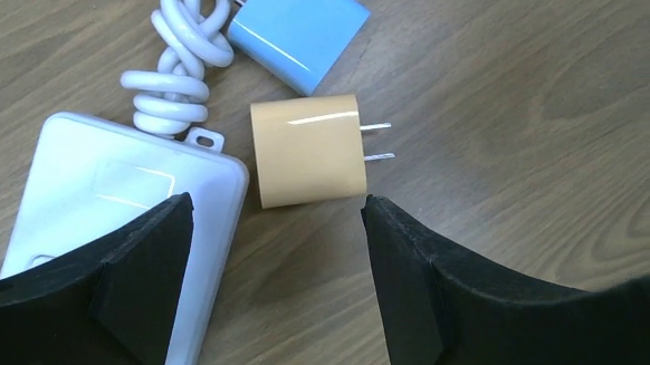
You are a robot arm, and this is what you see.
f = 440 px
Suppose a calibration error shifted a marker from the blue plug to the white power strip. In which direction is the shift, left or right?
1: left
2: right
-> 1
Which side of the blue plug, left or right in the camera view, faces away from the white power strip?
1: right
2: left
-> 1
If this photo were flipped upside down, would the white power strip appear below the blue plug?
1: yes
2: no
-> 2
